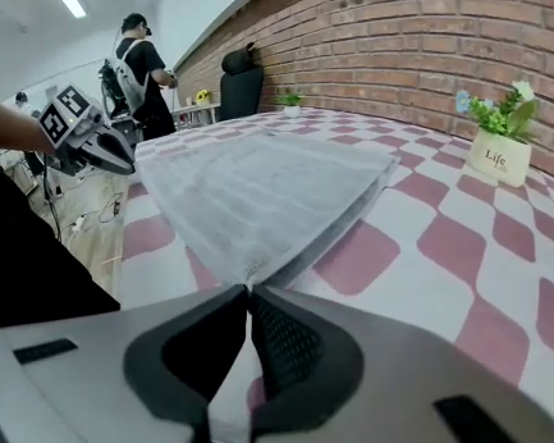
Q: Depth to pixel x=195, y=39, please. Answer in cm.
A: 128.3
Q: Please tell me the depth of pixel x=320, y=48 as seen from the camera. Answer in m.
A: 0.649
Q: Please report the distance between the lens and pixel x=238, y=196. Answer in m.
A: 0.233
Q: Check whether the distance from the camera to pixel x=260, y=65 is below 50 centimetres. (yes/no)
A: no
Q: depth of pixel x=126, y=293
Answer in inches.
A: 5.3
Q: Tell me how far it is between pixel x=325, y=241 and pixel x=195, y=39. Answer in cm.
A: 226.7
